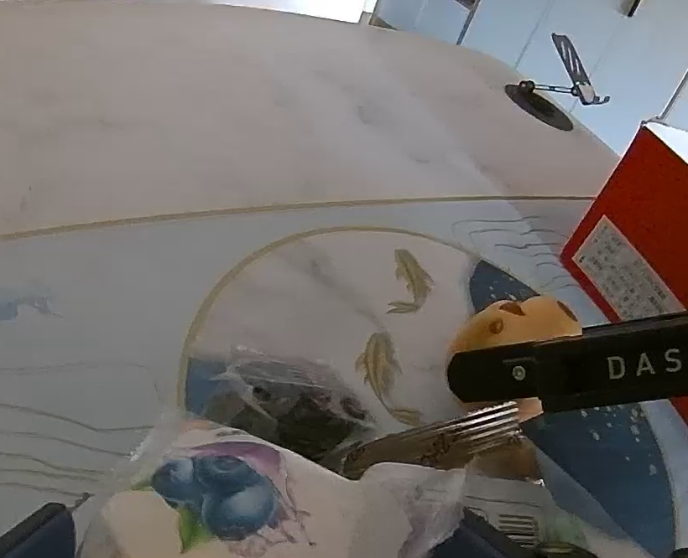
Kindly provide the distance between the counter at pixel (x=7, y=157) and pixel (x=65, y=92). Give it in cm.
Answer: 7.9
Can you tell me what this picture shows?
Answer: A gripper is over a pale marble-look table with a decorated surface, holding several wrapped packets, a yellowish-orange object and a red box.
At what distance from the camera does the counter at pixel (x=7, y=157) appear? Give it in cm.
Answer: 28.3
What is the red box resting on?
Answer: The table
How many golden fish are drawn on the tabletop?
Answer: Two
